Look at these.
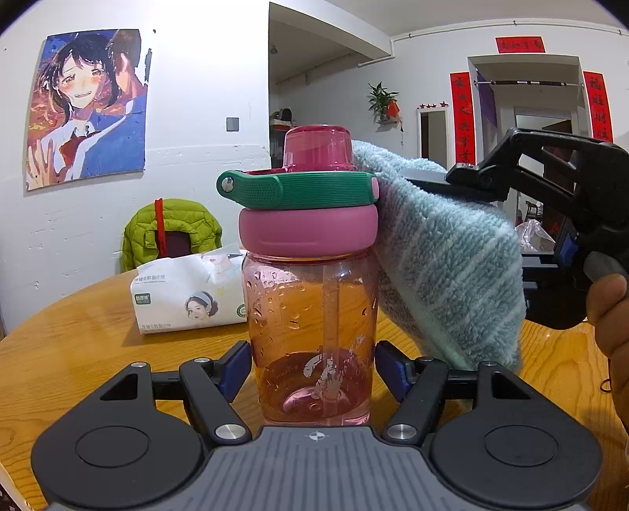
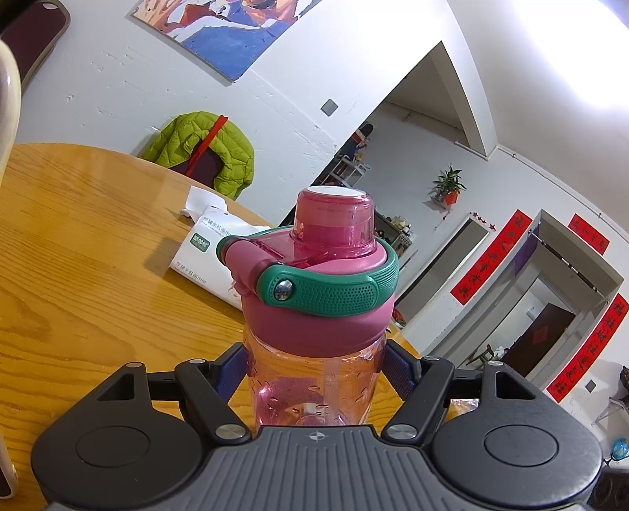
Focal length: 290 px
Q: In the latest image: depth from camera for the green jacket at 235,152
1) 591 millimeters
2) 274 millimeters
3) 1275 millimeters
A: 3) 1275 millimeters
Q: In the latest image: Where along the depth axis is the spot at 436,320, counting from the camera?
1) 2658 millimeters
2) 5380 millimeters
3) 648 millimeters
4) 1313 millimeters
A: 1) 2658 millimeters
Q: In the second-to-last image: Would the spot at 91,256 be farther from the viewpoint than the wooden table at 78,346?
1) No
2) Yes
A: 2) Yes
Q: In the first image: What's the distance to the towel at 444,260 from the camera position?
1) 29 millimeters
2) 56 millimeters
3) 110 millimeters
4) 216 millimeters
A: 3) 110 millimeters
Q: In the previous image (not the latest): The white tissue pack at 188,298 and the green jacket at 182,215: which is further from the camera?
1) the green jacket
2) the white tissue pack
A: 1) the green jacket
